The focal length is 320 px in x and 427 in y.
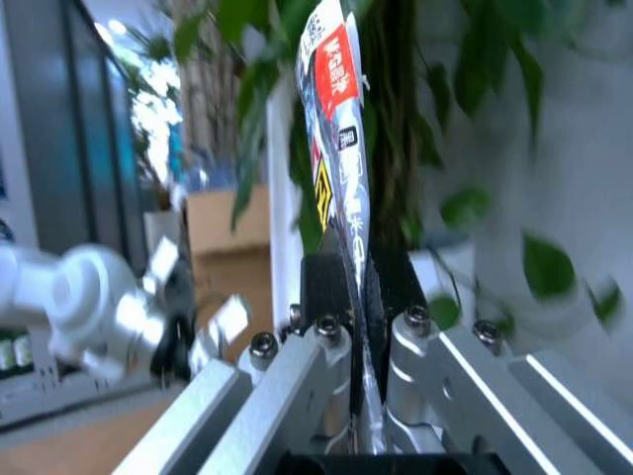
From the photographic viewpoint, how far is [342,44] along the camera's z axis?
132 millimetres

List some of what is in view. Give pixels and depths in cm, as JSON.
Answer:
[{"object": "wrapper", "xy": [341, 148], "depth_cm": 12.5}]

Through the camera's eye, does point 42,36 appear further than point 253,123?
Yes

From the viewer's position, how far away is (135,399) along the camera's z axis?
1.17 meters

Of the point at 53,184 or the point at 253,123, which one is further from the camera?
the point at 53,184

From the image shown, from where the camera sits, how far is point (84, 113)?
1.71 meters

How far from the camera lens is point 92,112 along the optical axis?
6.138 feet

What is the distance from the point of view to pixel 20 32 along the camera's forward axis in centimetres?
106.2

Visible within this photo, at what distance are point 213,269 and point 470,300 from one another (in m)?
0.88

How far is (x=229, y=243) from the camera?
1142 mm

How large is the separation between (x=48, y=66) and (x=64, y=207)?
0.42 meters

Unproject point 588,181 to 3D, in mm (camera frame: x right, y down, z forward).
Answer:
(582, -92, 666)

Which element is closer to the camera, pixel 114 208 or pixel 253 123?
pixel 253 123

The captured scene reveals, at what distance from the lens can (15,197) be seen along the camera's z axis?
1013 millimetres

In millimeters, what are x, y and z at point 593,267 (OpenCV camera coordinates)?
(609, 45, 684)

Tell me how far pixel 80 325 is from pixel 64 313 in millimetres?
19

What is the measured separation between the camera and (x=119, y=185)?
2.48 metres

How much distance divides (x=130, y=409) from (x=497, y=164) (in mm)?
1308
